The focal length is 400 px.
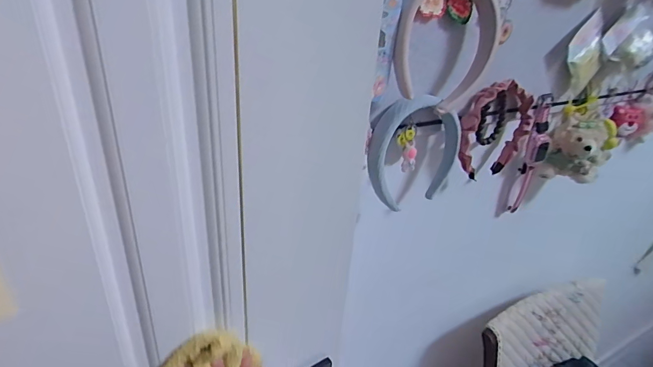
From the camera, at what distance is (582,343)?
0.976 metres

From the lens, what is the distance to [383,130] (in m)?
0.496

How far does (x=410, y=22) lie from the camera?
434mm

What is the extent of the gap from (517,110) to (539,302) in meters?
0.521

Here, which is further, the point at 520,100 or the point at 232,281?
the point at 520,100

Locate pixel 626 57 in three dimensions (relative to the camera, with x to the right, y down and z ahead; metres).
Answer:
(0.463, -0.195, 0.615)

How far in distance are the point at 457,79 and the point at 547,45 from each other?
0.605ft

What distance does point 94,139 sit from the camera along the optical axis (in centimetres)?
24.2

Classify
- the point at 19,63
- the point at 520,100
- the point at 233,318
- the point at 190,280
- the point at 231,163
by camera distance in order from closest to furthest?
1. the point at 19,63
2. the point at 231,163
3. the point at 190,280
4. the point at 233,318
5. the point at 520,100

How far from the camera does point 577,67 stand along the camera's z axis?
0.614 m

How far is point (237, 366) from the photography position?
38.8 centimetres

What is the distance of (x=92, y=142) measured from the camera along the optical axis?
0.242 meters

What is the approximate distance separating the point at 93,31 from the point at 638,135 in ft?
2.846

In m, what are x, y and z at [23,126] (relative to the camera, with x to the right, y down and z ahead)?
(-0.165, -0.031, 0.217)

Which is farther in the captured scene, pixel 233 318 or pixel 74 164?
pixel 233 318

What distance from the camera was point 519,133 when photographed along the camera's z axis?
2.069 ft

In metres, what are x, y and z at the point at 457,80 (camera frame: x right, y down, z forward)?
(0.173, -0.137, 0.529)

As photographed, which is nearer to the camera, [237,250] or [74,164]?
[74,164]

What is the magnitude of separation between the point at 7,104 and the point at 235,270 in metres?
0.206

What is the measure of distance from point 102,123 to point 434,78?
408mm

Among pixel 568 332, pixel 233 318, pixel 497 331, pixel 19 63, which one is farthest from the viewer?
pixel 568 332

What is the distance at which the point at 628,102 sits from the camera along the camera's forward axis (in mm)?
749

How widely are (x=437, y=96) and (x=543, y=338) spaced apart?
73.8 cm
